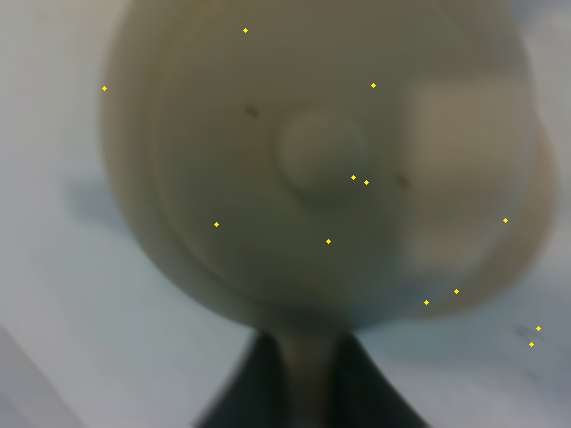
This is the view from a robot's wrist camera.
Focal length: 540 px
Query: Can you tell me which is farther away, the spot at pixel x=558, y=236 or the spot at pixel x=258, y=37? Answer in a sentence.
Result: I'd go with the spot at pixel x=558, y=236.
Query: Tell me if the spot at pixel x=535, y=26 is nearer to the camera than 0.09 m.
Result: no
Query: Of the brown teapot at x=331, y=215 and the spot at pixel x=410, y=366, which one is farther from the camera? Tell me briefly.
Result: The spot at pixel x=410, y=366.
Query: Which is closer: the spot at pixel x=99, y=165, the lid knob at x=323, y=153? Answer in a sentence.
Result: I'd say the lid knob at x=323, y=153.
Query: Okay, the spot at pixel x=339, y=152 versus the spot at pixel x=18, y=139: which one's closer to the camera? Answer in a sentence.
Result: The spot at pixel x=339, y=152 is closer to the camera.
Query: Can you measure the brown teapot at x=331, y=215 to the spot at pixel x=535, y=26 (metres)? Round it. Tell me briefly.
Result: Somewhere around 0.11 m.
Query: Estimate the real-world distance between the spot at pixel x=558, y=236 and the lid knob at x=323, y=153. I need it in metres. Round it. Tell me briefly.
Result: ~0.13 m
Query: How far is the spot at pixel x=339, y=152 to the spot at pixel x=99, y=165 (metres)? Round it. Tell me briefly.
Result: Roughly 0.19 m.
